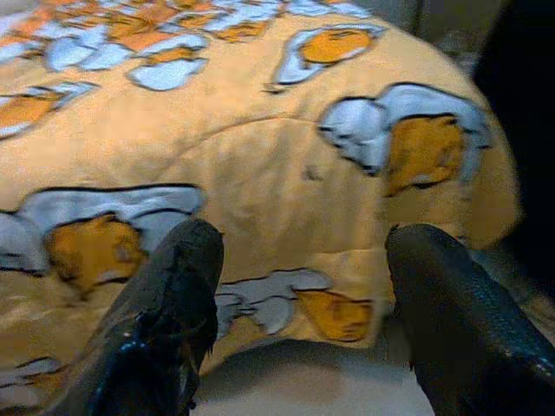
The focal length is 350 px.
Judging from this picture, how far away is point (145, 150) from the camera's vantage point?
0.43m

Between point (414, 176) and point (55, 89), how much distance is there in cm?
55.3

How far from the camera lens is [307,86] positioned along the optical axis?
0.48m

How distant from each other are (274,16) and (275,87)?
324mm

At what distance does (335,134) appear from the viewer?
1.487 ft

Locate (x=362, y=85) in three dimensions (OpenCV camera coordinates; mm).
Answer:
(115, -166, 476)

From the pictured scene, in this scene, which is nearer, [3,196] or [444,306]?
[444,306]

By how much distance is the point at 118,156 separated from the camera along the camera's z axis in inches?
17.02

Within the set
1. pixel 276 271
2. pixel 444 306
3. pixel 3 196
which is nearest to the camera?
pixel 444 306

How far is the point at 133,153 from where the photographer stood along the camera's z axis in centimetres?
43.4

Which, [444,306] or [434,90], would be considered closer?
[444,306]

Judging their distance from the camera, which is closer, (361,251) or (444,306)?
(444,306)

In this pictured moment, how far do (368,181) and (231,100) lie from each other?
0.703ft

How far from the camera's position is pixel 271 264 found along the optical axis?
501 millimetres

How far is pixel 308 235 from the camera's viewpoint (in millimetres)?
474

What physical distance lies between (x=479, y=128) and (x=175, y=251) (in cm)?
55.1

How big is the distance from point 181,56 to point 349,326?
0.55 metres

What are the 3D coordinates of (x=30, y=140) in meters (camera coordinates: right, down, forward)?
(-0.309, -0.084, 0.437)

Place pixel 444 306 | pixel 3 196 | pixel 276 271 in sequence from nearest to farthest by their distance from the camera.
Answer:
pixel 444 306
pixel 3 196
pixel 276 271

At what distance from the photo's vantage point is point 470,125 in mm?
499

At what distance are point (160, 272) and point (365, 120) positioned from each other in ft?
1.43

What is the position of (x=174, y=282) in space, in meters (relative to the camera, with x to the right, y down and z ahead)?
(-0.020, 0.015, 0.069)

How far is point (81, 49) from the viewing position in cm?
69.5
